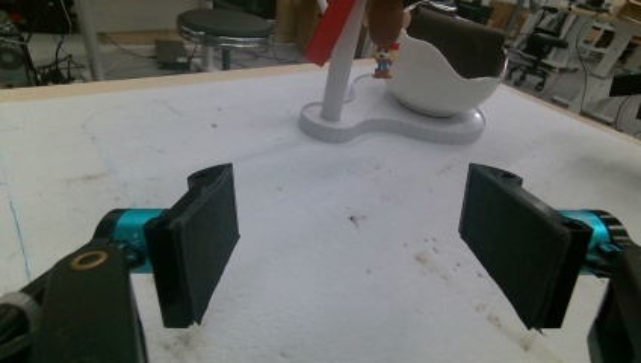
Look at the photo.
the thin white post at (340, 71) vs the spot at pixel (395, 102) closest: the thin white post at (340, 71)
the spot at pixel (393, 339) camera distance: 16 centimetres
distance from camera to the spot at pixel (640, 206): 32 centimetres
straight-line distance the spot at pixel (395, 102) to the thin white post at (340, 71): 12 centimetres
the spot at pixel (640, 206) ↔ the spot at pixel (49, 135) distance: 53 centimetres
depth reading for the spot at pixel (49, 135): 24 centimetres
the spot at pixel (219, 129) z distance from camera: 29 centimetres
